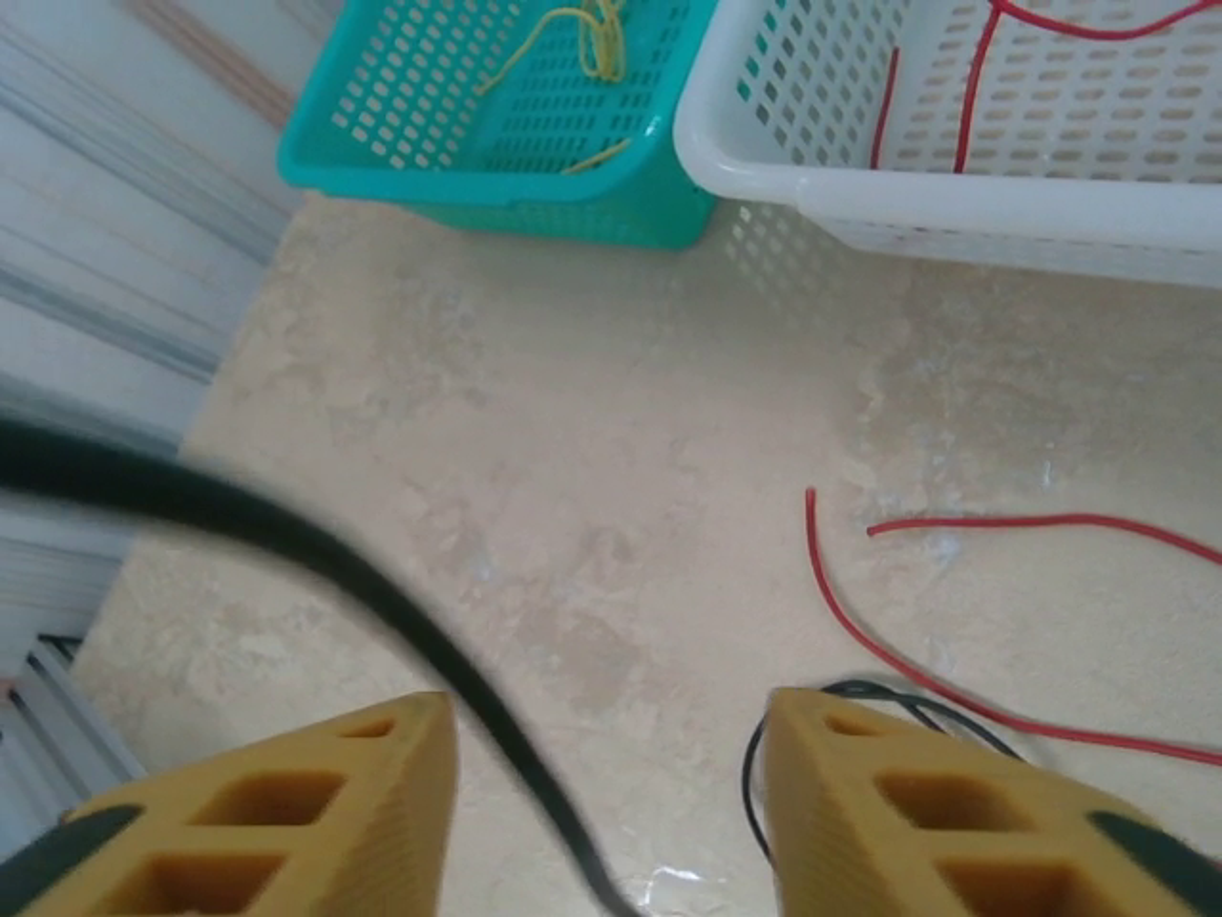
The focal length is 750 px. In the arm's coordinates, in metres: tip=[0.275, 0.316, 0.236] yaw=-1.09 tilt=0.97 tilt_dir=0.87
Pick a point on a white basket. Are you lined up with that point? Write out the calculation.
White basket: at (1089, 157)
Where the gripper would land, going straight down: (910, 755)
Gap right in the image ≈ 0.102 m
Gap up in the image ≈ 0.220 m
Image right, in the arm's axes = (cos(yaw), sin(yaw)) = (cos(-1.09), sin(-1.09)) = (0.462, -0.887)
Image up, in the arm's axes = (-sin(yaw), cos(yaw)) = (0.887, 0.462)
Move = gap right × image right + gap up × image up = 0.102 × (0.462, -0.887) + 0.220 × (0.887, 0.462) = (0.242, 0.011) m
New position = tip + move = (0.275, 0.316) + (0.242, 0.011) = (0.517, 0.327) m
Distance to move = √(0.242² + 0.011²) = 0.242 m
Lined up (within 0.02 m)? 0.242 ≥ 0.02, so no
